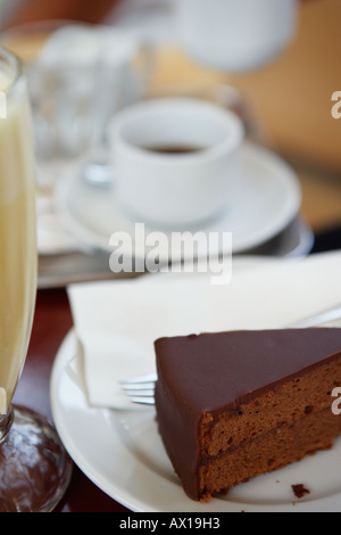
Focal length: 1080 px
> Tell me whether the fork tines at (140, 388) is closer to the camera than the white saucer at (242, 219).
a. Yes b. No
a
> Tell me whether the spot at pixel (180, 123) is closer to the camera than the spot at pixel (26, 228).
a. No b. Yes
a
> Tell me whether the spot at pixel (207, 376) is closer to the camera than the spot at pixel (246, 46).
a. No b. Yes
b
